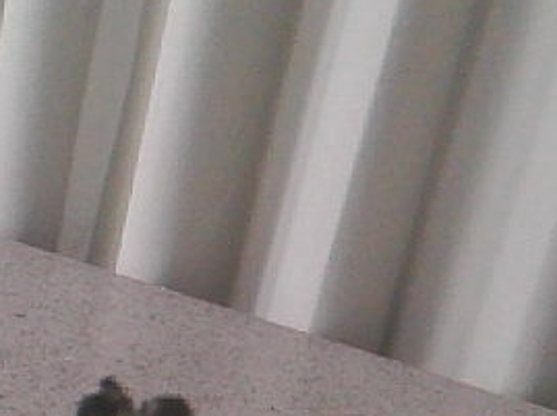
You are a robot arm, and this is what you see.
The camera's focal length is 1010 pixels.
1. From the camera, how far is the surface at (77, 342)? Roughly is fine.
About 60 cm.
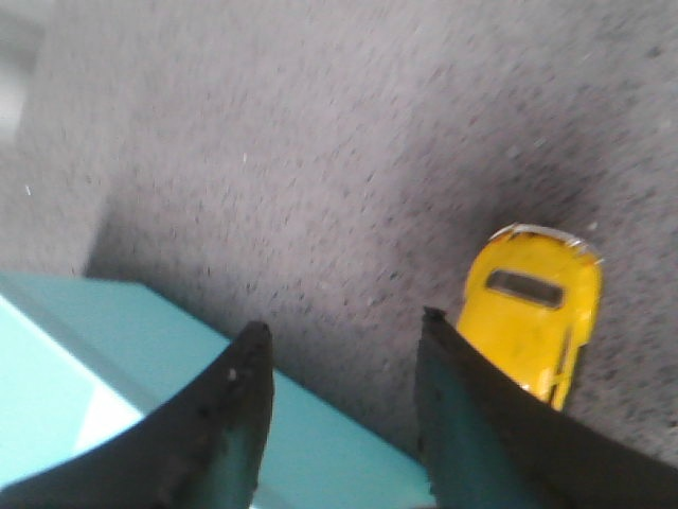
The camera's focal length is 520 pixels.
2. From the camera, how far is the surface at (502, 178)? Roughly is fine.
About 22 cm.
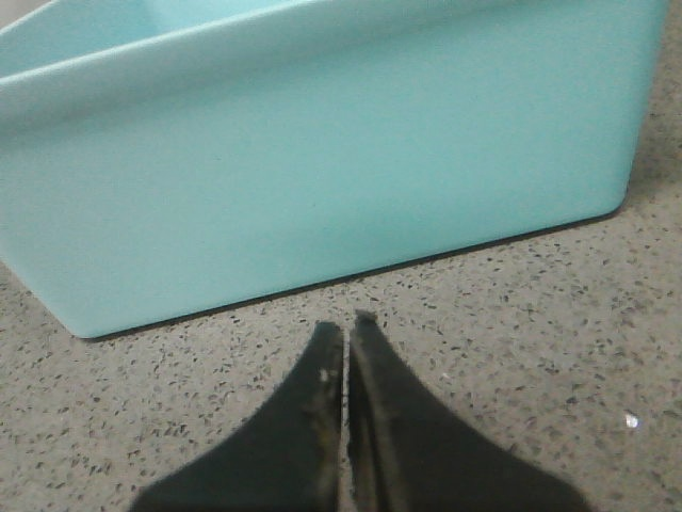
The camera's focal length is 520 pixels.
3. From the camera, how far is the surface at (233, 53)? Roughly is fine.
About 14 cm.
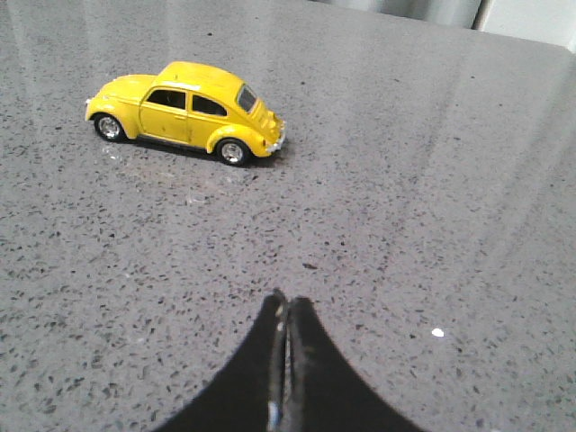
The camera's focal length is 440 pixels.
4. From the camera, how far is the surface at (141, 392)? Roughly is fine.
About 14 cm.
